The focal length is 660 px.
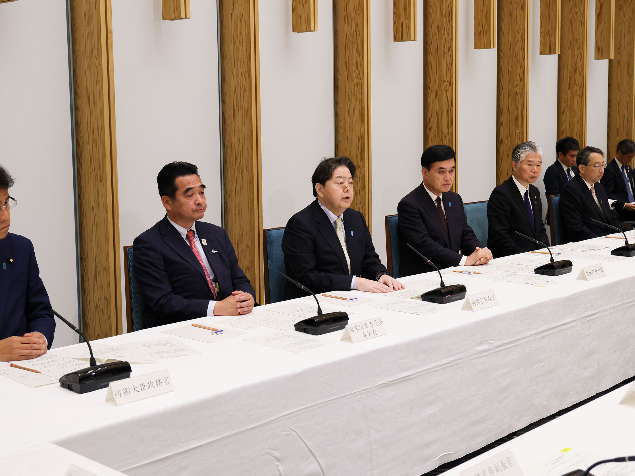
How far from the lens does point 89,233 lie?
3.55 meters

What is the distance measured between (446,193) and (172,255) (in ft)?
6.12

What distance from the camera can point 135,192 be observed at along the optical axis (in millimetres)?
3836

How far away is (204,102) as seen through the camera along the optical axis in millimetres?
4125

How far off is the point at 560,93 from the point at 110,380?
633cm

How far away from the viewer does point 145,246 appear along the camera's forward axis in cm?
272

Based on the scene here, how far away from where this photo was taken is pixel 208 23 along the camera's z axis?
4.11m

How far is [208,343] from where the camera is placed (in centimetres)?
209

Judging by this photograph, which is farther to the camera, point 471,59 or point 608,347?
point 471,59

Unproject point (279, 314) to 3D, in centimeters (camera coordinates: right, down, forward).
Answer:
(-15, 29, 250)

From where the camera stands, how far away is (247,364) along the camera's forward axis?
1.84m

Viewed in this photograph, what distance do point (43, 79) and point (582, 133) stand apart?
5372 millimetres

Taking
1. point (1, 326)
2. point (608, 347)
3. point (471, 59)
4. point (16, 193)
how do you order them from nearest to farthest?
point (1, 326) < point (608, 347) < point (16, 193) < point (471, 59)

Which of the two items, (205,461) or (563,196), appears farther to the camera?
(563,196)

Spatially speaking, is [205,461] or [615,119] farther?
[615,119]

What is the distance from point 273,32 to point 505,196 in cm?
188

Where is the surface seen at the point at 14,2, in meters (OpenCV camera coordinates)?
(-1.54, -1.20, 3.34)

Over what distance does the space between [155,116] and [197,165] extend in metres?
0.45

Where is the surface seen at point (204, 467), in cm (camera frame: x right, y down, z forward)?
(-28, 56, 161)

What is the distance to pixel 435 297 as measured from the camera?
8.47ft

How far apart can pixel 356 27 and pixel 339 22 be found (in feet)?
0.52

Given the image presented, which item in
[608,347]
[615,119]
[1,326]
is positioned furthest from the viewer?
[615,119]

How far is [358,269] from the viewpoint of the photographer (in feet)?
11.1
